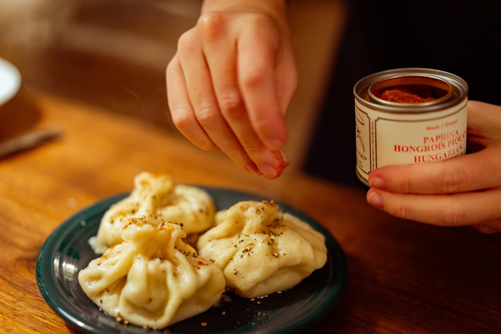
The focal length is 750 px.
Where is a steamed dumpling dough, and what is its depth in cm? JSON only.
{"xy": [152, 277], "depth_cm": 39.8}
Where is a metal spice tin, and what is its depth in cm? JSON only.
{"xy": [408, 118], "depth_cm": 36.7}
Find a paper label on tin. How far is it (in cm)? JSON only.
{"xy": [407, 136], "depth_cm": 37.2}
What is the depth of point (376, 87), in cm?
40.1
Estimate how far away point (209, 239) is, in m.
0.453
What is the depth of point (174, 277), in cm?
40.0
